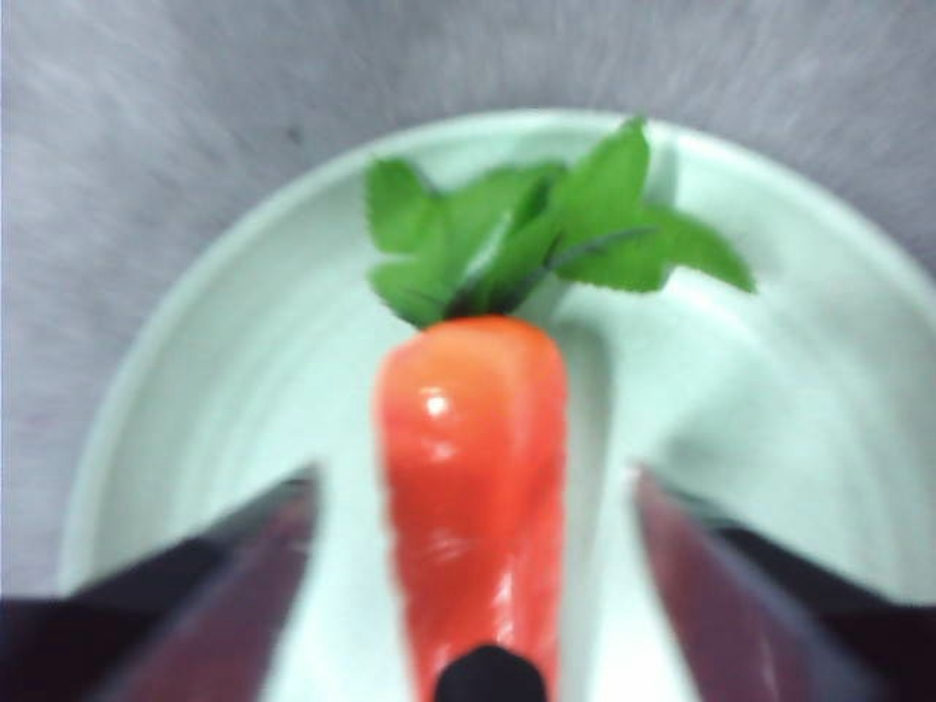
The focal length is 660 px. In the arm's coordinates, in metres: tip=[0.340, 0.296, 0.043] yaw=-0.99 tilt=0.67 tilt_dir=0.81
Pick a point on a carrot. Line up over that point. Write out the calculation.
Carrot: pixel (476, 484)
Going straight down, the gripper lands at: (479, 476)
Offset right in the image ≈ 0.001 m
Offset up in the image ≈ -0.002 m
Image right, in the arm's axes = (cos(yaw), sin(yaw)) = (cos(-0.99), sin(-0.99)) = (0.549, -0.836)
Image up, in the arm's axes = (-sin(yaw), cos(yaw)) = (0.836, 0.549)
Move = offset right × image right + offset up × image up = 0.001 × (0.549, -0.836) + (-0.002) × (0.836, 0.549) = (-0.001, -0.002) m
New position = tip + move = (0.340, 0.296) + (-0.001, -0.002) = (0.339, 0.294) m
Distance to move = √((-0.001)² + (-0.002)²) = 0.002 m
Lined up already (within 0.02 m)? 0.002 < 0.02, so yes
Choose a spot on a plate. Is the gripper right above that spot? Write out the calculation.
Plate: pixel (221, 380)
Going straight down, the gripper lands at: (479, 476)
Offset right in the image ≈ -0.075 m
Offset up in the image ≈ 0.029 m
Image right, in the arm's axes = (cos(yaw), sin(yaw)) = (cos(-0.99), sin(-0.99)) = (0.549, -0.836)
Image up, in the arm's axes = (-sin(yaw), cos(yaw)) = (0.836, 0.549)
Move = offset right × image right + offset up × image up = -0.075 × (0.549, -0.836) + 0.029 × (0.836, 0.549) = (-0.017, 0.079) m
New position = tip + move = (0.340, 0.296) + (-0.017, 0.079) = (0.323, 0.375) m
Distance to move = √((-0.017)² + 0.079²) = 0.081 m
Lined up (within 0.02 m)? 0.081 ≥ 0.02, so no
